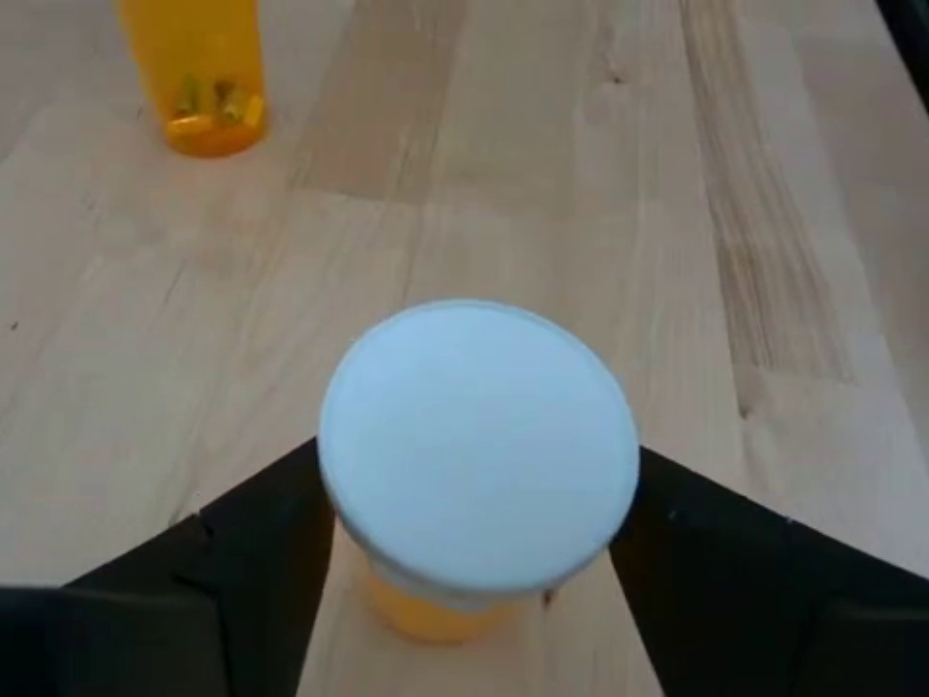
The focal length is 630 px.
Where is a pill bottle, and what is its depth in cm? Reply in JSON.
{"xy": [477, 438], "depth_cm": 8.5}
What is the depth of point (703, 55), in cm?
25.6
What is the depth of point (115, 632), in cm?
4.3
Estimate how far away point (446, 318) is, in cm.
9.4
